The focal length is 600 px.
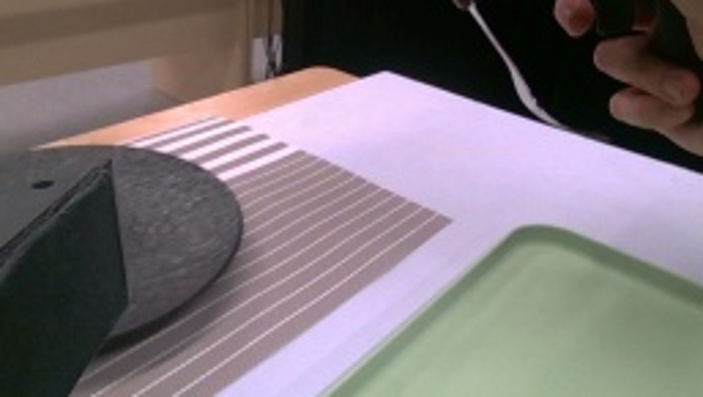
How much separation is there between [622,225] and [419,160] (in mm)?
170

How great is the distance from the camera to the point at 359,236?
0.41 m

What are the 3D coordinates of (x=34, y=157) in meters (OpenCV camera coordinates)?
(-0.221, -0.029, 0.411)

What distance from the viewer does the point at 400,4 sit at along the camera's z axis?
55.77 inches

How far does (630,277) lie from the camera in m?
0.39

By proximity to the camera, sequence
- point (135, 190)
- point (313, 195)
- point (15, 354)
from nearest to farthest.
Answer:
point (15, 354) < point (135, 190) < point (313, 195)

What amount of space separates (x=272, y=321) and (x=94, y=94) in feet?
7.57

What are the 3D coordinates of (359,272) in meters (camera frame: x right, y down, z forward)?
(0.005, 0.046, 0.372)

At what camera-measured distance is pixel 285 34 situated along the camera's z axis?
5.429 feet

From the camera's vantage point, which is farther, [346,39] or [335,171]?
[346,39]

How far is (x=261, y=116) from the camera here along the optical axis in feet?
1.87

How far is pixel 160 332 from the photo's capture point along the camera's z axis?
0.31 metres

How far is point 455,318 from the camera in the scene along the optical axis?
1.107ft

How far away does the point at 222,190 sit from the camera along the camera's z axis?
0.40m

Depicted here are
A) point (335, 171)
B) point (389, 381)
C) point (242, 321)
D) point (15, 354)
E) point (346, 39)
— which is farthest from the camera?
point (346, 39)

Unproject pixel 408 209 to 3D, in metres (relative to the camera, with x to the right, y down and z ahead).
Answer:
(0.043, 0.008, 0.446)

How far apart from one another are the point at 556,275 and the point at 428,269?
83mm

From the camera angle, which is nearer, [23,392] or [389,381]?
[23,392]

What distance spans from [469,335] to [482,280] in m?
0.05

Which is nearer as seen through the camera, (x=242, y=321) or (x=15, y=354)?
(x=15, y=354)

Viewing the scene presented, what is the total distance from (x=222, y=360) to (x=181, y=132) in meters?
0.27

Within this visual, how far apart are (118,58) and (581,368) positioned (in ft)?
5.52

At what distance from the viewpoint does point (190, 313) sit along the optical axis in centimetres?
32.7
